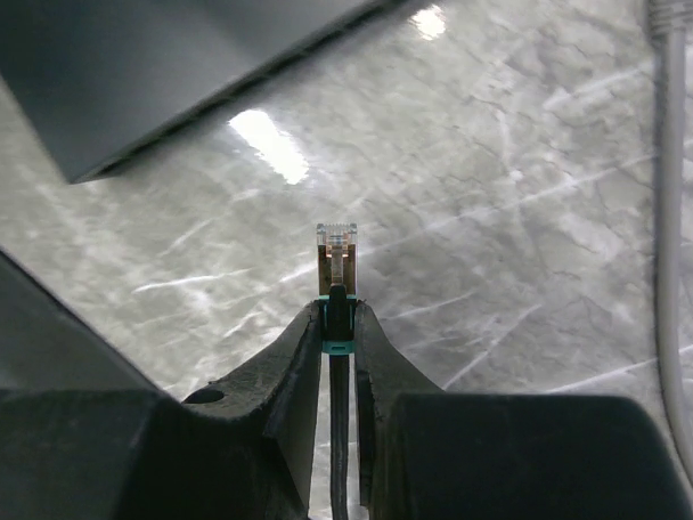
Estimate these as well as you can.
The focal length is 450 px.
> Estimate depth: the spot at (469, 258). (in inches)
Estimated at 6.6in.
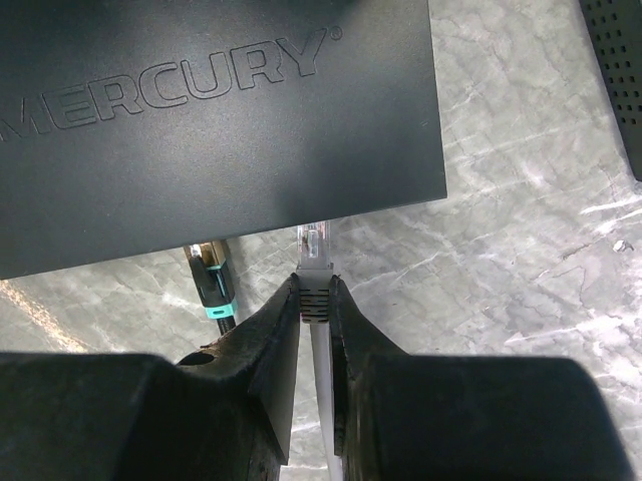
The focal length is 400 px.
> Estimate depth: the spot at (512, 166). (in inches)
Estimated at 5.8in.
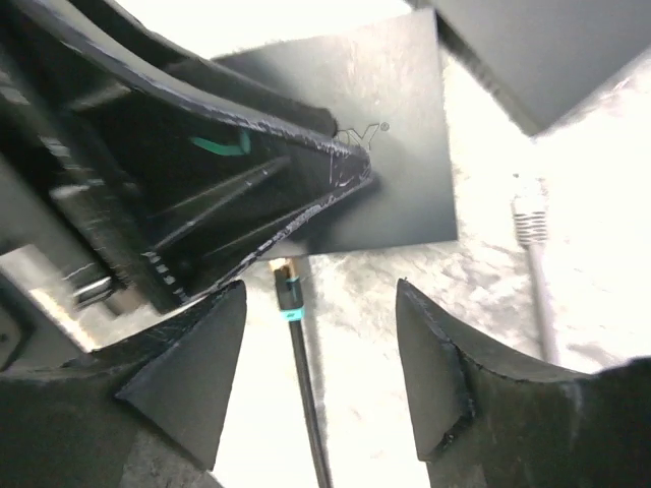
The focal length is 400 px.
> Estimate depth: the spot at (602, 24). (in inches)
Estimated at 6.0in.
